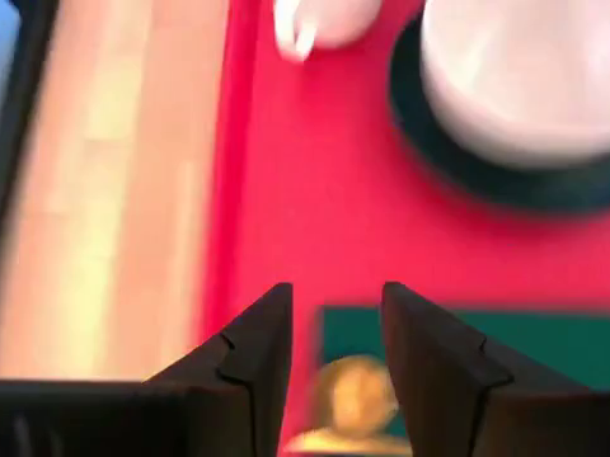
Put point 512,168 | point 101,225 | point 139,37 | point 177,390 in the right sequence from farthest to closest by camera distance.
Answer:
1. point 139,37
2. point 101,225
3. point 512,168
4. point 177,390

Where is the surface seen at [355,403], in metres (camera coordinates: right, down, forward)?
(0.031, 0.109, 0.257)

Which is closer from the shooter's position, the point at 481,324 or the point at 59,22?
the point at 481,324

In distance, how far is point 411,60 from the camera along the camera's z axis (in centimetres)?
29.6

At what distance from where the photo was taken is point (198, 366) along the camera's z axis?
0.205 ft

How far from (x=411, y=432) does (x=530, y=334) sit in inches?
8.65

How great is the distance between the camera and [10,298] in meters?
0.32

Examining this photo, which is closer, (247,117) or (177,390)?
(177,390)

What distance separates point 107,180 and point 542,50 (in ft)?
1.14

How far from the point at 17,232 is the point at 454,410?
1.251 feet

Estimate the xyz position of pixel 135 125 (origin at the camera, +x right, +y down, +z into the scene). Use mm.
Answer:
(-148, -90, 351)

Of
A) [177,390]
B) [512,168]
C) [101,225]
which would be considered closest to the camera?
[177,390]

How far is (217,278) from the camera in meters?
0.29

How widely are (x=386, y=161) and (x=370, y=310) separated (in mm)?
112

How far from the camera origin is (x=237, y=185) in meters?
0.32

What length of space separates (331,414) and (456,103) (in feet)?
0.68

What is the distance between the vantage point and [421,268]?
290 mm

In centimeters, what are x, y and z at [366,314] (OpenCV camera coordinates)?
(4.2, 5.9, 28.3)

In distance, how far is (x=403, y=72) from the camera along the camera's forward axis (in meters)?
0.30

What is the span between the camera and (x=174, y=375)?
0.06m

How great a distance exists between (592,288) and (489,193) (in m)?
0.09

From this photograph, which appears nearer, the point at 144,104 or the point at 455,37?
the point at 455,37

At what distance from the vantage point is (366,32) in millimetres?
346
